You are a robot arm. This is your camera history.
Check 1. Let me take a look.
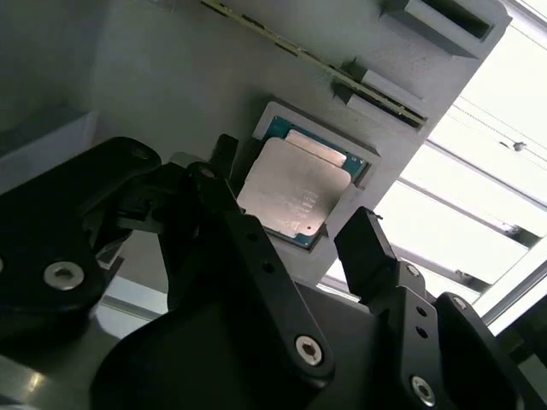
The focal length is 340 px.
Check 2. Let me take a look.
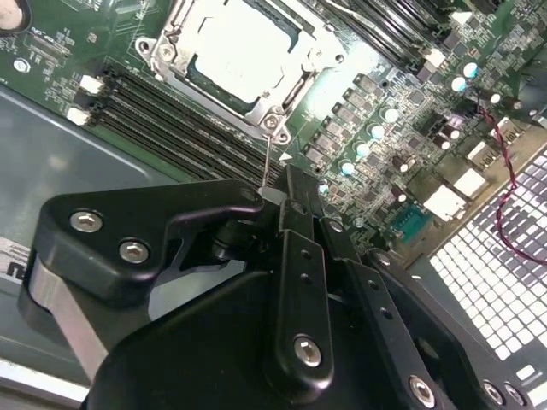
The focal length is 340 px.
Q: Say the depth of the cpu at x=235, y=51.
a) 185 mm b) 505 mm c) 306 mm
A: a)
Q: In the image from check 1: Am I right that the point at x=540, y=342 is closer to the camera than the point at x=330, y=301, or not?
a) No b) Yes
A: a)
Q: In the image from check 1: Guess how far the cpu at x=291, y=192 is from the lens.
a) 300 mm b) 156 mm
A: b)
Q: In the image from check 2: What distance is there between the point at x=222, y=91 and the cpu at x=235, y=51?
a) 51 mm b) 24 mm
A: b)
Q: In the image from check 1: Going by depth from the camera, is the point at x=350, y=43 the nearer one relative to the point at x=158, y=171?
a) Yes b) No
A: b)
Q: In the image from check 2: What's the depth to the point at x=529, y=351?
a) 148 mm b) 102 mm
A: a)
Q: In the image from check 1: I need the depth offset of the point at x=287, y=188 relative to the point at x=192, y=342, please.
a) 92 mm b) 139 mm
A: a)
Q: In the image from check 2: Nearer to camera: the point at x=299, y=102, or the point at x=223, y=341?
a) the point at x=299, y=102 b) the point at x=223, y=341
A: b)
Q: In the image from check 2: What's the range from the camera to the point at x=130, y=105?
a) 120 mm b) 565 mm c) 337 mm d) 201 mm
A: d)
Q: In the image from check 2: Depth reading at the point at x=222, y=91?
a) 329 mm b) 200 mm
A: b)
